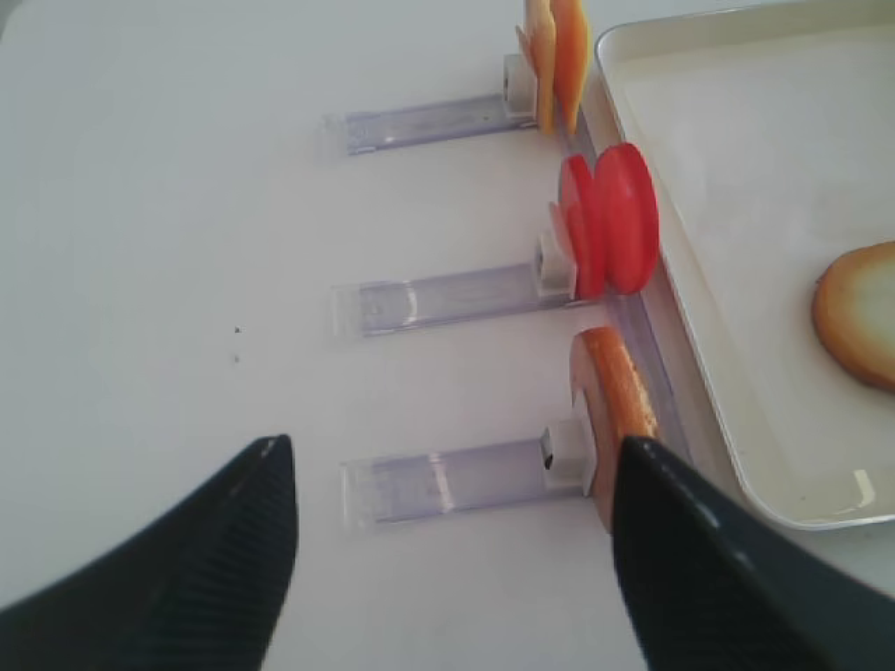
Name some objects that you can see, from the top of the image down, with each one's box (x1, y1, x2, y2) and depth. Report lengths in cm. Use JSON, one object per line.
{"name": "white tray", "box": [596, 0, 895, 530], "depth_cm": 47.4}
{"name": "orange toy food slice", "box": [550, 0, 592, 134], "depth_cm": 41.9}
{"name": "orange toy food slice", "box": [517, 0, 557, 134], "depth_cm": 43.8}
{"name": "clear plastic holder", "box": [319, 55, 537, 158], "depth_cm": 49.2}
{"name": "red toy food slice", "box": [594, 144, 659, 294], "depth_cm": 35.7}
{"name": "red toy food slice", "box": [558, 155, 606, 299], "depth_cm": 36.8}
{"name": "brown round toy bread", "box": [812, 242, 895, 391], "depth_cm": 38.9}
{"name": "clear plastic holder", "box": [333, 264, 575, 338], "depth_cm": 42.7}
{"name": "brown toy food slice", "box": [571, 327, 659, 531], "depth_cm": 29.0}
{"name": "clear plastic holder", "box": [343, 418, 596, 528], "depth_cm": 33.3}

